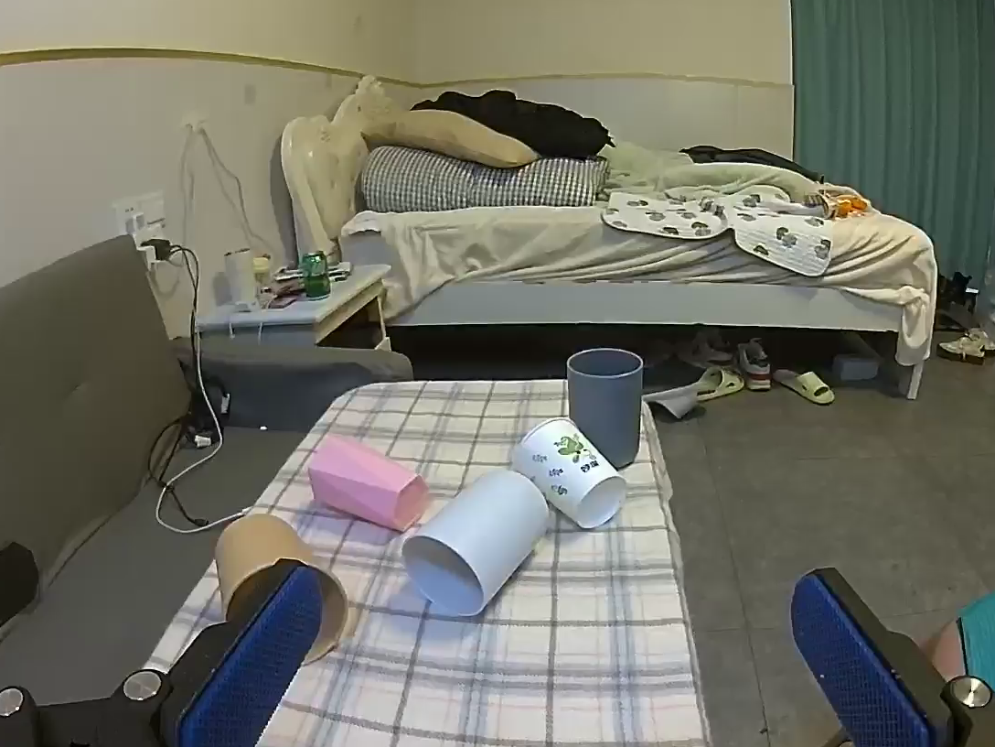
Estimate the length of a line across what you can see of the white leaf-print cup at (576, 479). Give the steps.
Actual span ≈ 10.2 cm
Edge pixels: (529, 431), (613, 517)
Span in pixels = √((613 - 529)² + (517 - 431)²) = 120 px
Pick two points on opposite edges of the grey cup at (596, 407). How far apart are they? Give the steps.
Actual span ≈ 6.7 cm
Edge pixels: (568, 406), (640, 410)
Span in pixels = √((640 - 568)² + (410 - 406)²) = 72 px
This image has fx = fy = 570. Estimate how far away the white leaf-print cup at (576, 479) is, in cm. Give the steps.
Depth = focal length · actual span / span in pixels = 570 · 10.2 / 120 = 48.5 cm
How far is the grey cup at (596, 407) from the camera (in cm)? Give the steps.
Depth = focal length · actual span / span in pixels = 570 · 6.7 / 72 = 53.0 cm
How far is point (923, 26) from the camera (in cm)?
230.1
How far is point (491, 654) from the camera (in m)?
0.35
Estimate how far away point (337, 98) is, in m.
1.87
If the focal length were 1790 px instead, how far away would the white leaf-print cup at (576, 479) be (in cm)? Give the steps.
Depth = focal length · actual span / span in pixels = 1790 · 10.2 / 120 = 152.2 cm
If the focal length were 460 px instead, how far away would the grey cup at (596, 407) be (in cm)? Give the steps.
Depth = focal length · actual span / span in pixels = 460 · 6.7 / 72 = 42.8 cm
